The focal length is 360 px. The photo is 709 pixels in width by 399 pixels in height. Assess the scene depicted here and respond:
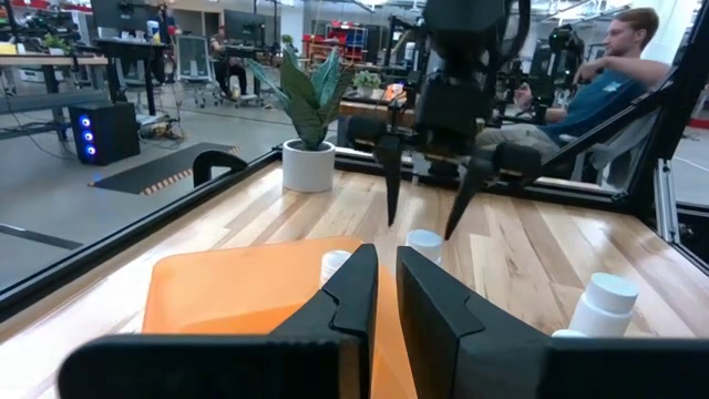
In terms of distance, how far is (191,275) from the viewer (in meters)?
0.313

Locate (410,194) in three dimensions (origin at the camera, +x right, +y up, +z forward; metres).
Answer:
(0.094, 0.015, 0.637)

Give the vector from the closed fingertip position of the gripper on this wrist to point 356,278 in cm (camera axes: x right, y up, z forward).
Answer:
(-1.0, 0.2, -2.8)

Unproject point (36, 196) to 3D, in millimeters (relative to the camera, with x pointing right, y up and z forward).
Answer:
(-2043, 40, 2256)

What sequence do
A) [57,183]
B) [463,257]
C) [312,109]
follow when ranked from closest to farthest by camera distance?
[463,257], [312,109], [57,183]

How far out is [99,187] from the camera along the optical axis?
2442 mm

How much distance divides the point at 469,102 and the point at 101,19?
13.393ft

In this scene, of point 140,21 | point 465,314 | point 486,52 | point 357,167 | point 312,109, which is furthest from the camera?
point 140,21

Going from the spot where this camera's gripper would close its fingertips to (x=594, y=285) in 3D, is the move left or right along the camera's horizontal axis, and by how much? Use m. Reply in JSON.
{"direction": "right", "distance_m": 0.198}

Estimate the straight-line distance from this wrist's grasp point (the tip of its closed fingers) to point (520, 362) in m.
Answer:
0.068

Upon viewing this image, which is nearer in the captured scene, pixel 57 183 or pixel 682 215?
pixel 682 215

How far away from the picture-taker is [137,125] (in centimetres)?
319.5

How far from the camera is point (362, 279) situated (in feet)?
0.265

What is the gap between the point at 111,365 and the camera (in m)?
0.036

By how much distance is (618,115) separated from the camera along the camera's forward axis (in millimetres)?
585

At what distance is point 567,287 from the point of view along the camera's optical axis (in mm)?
416

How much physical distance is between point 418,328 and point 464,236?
44.9 cm

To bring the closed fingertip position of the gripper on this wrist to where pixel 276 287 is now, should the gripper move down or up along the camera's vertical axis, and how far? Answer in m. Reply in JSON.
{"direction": "down", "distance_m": 0.061}

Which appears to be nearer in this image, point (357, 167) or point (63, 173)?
point (357, 167)

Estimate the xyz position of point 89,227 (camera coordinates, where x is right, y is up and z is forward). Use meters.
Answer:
(-1.498, -0.138, 1.984)

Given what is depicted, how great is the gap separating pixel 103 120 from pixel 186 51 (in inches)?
81.21

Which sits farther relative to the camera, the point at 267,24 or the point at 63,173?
the point at 267,24

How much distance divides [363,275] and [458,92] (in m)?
0.260

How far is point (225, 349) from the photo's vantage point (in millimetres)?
35

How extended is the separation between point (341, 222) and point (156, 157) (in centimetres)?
306.6

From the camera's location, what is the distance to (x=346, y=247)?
35.5 centimetres
